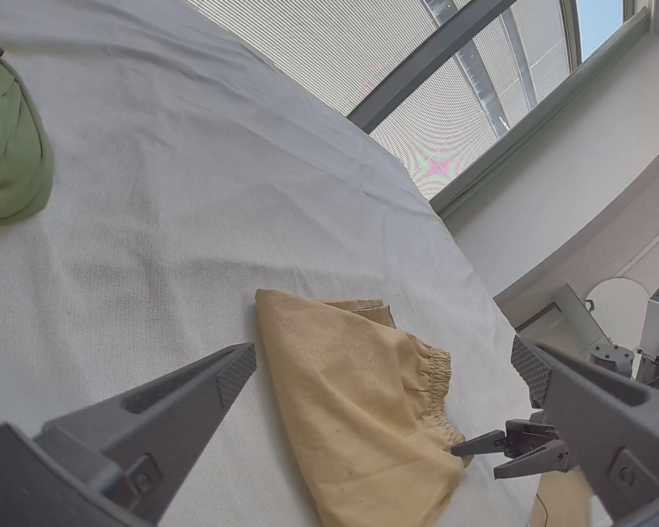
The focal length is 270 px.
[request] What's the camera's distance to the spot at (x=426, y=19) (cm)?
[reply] 97.1cm.
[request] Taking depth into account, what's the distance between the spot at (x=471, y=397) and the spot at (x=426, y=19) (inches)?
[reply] 61.7in.
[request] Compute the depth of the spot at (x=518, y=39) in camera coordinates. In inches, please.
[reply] 41.5in.
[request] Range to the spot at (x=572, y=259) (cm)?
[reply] 187.3cm.
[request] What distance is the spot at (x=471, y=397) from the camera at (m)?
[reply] 0.420m.
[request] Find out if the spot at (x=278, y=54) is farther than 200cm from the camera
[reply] No.
